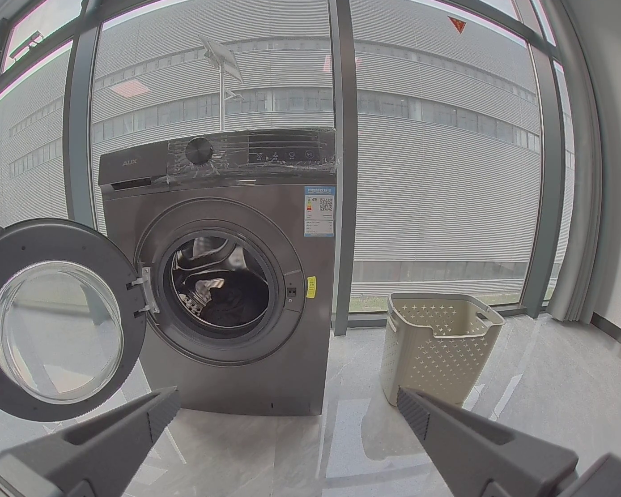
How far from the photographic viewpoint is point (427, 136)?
104.5 centimetres

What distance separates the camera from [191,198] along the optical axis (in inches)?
18.49

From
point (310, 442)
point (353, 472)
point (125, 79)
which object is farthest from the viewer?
point (125, 79)

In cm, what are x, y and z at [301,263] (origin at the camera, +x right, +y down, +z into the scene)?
(-1.9, 3.3, 52.5)

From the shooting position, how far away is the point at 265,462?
0.473m

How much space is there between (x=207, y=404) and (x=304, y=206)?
2.212 feet

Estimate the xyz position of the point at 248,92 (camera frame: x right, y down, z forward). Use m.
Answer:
(-0.279, -0.762, 1.001)

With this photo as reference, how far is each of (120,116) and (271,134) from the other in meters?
1.170

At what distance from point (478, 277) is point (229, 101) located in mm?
1670

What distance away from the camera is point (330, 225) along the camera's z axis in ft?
1.679

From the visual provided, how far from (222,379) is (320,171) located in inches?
24.09

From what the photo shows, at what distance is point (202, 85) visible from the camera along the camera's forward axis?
965 mm

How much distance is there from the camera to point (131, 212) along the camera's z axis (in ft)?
1.512

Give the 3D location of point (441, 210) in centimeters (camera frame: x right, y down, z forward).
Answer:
(68.0, -20.6, 114.0)

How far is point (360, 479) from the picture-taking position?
1.424 feet

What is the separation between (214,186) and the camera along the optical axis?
1.530 feet

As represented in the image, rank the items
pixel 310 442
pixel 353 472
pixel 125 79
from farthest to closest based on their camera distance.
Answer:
1. pixel 125 79
2. pixel 310 442
3. pixel 353 472

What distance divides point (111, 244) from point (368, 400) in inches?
36.03

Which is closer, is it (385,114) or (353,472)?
(353,472)

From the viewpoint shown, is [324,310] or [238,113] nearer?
[324,310]

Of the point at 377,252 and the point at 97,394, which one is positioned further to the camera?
the point at 377,252

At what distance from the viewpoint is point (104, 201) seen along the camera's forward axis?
1.471 feet

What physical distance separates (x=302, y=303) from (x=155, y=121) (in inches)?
46.97
